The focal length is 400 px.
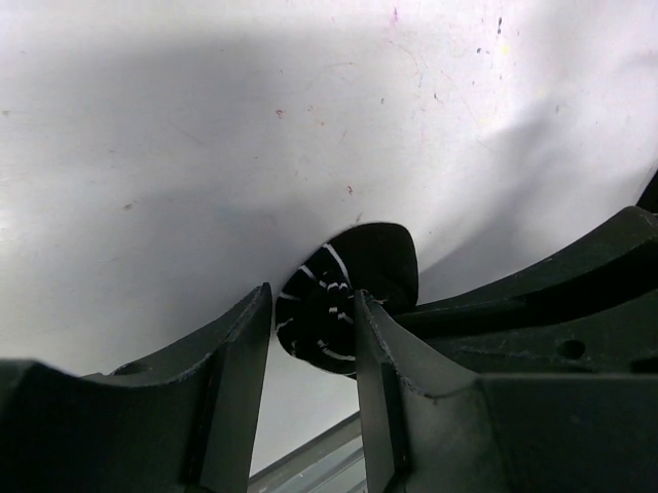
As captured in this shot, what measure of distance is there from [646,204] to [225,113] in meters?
0.377

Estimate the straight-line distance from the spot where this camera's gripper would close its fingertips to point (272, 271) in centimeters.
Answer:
1.8

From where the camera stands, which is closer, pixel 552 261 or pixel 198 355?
pixel 198 355

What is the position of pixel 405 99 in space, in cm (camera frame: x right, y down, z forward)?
(3.2, -6.1, 16.2)

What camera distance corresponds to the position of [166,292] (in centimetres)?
13.3

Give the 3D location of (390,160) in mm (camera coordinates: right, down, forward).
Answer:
(26, -37, 169)

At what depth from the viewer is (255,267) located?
14.9 centimetres

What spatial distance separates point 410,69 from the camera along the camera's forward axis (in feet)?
0.520

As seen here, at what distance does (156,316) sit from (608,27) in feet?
0.909

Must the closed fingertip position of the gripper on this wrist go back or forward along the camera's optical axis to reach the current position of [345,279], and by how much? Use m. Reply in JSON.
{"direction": "forward", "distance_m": 0.021}

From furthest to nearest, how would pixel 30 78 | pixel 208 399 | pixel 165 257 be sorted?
pixel 165 257, pixel 30 78, pixel 208 399

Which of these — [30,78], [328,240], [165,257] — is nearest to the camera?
[30,78]

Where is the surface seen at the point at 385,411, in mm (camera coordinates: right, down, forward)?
(10, 27, 67)

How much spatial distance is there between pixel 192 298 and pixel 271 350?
4.5 centimetres

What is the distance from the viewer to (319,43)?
13.4cm

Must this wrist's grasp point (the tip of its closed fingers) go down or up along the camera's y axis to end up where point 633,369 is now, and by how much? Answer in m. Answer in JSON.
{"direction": "down", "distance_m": 0.021}

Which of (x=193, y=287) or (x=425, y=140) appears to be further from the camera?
(x=425, y=140)

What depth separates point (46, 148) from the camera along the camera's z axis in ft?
0.334

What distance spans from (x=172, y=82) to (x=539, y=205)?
22.5 centimetres

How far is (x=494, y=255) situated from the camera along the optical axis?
9.48 inches

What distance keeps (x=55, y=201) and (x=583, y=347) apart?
172 mm

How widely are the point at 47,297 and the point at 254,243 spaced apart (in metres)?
0.064

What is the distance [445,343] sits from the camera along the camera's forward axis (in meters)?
0.162

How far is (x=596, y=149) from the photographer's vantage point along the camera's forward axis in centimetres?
26.8

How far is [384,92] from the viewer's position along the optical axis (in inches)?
6.11

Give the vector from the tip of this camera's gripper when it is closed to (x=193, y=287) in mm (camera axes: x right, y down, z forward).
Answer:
(-40, -5, -11)

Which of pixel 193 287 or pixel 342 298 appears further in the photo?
pixel 342 298
